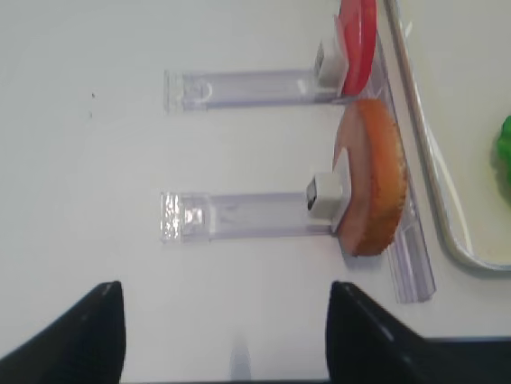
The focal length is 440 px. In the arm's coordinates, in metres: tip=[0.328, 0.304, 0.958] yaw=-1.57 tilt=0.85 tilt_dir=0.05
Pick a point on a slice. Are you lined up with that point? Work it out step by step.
Slice: at (367, 131)
Spot straight below the gripper: (241, 371)
Gap right in the image: about 0.075 m
Gap up in the image: about 0.113 m
Image right, in the arm's axes = (cos(yaw), sin(yaw)) = (cos(-1.57), sin(-1.57)) = (0.001, -1.000)
Image up, in the arm's axes = (-sin(yaw), cos(yaw)) = (1.000, 0.001)
Move = gap right * image right + gap up * image up = 0.075 * (0.001, -1.000) + 0.113 * (1.000, 0.001) = (0.113, -0.075) m
Target = tip + move = (0.328, 0.304) + (0.113, -0.075) = (0.441, 0.229) m
Length of the move = sqrt(0.113^2 + (-0.075)^2) = 0.136 m
Lined up (within 0.02 m)? 0.136 >= 0.02, so no
